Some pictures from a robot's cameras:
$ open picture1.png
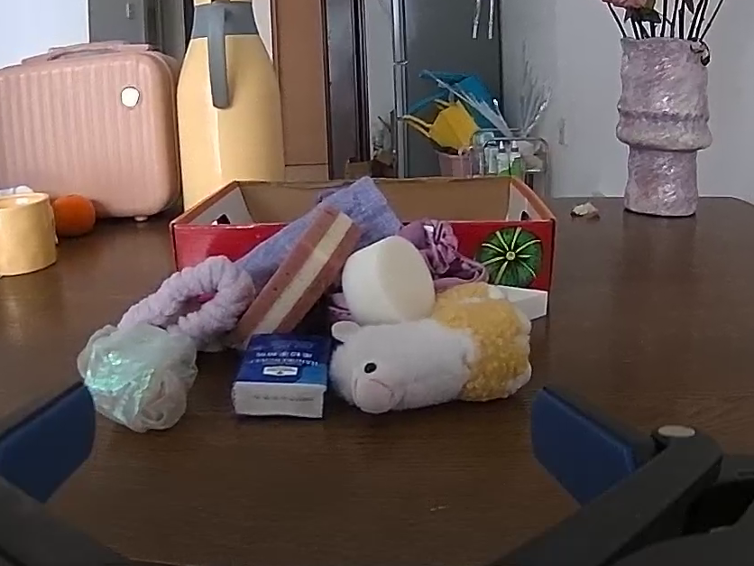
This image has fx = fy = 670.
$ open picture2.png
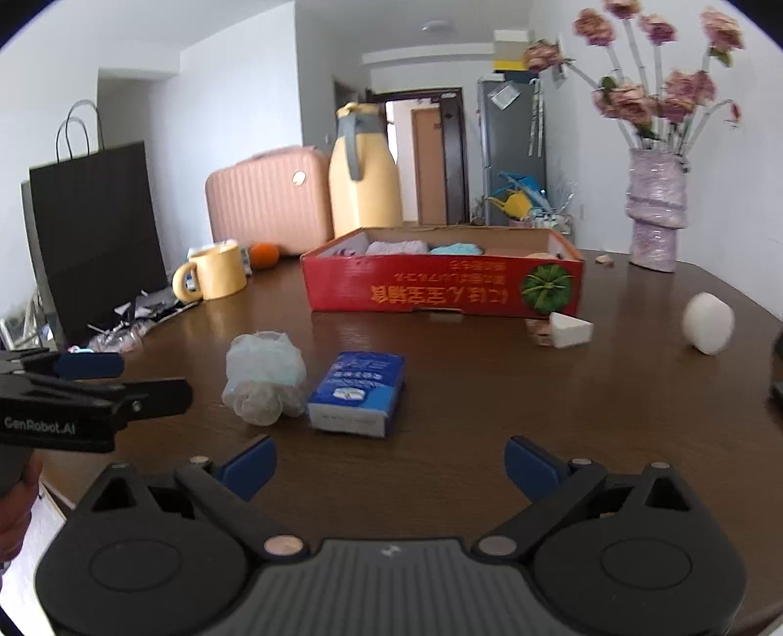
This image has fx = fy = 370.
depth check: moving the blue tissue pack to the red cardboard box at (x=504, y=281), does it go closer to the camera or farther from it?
farther
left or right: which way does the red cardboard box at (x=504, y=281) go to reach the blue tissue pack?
left
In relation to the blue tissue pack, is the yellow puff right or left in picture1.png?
right
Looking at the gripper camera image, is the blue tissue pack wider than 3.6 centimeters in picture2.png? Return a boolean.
True
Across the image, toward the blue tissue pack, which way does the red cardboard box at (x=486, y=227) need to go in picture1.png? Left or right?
left
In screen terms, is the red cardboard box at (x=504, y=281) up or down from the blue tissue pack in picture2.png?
up
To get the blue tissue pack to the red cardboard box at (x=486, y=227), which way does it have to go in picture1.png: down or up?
up
